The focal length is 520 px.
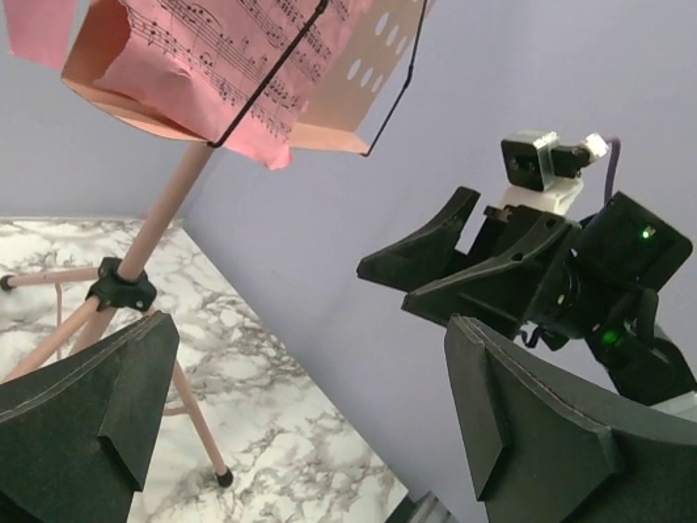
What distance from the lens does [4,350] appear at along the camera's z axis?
1.980 ft

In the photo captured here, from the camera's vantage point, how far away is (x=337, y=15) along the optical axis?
315 millimetres

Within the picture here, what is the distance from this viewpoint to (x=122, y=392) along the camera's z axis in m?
0.110

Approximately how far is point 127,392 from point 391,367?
0.832 meters

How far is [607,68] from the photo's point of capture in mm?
716

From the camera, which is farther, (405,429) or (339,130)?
(405,429)

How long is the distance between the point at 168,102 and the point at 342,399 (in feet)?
2.690

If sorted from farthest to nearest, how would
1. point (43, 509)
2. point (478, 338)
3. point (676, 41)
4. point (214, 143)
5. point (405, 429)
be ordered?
point (405, 429)
point (676, 41)
point (214, 143)
point (478, 338)
point (43, 509)

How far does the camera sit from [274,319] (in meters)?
1.024

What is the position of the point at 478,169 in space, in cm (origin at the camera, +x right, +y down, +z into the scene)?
(20.4, -14.4, 81.3)

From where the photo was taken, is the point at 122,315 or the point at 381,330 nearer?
the point at 122,315

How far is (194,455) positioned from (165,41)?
0.588 metres

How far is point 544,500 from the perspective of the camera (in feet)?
0.278

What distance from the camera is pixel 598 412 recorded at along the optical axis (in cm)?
8.0

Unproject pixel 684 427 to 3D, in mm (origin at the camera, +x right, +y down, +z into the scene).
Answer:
(47, 23, 73)

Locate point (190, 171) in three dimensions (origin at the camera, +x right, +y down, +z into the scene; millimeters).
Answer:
(-128, -73, 414)

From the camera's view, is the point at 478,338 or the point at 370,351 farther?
the point at 370,351

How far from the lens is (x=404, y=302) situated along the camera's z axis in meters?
0.330

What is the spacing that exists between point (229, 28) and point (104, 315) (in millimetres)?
325

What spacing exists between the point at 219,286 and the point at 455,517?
0.598m

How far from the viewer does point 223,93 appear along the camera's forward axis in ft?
0.811

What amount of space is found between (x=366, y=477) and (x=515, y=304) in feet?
1.962

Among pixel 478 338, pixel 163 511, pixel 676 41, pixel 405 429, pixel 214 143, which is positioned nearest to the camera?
pixel 478 338
